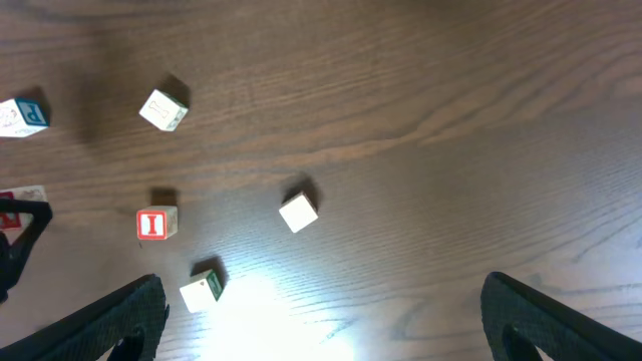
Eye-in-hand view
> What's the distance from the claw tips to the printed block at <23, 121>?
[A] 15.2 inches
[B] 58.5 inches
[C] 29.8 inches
[A]
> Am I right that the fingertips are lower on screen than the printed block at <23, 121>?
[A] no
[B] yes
[B]
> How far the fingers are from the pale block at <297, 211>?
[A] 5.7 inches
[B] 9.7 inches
[B]
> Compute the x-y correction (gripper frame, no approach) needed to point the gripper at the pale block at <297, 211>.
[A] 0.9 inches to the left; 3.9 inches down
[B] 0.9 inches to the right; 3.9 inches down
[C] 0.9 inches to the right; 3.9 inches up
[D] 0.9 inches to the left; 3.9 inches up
[A]
